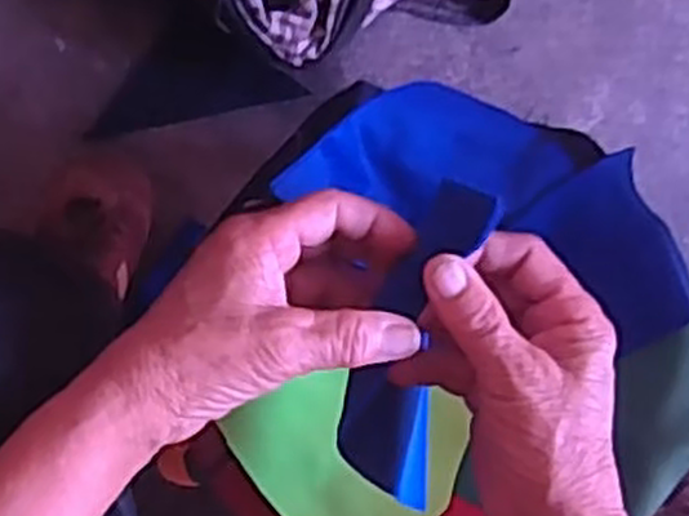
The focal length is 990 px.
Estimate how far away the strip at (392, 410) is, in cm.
41.5
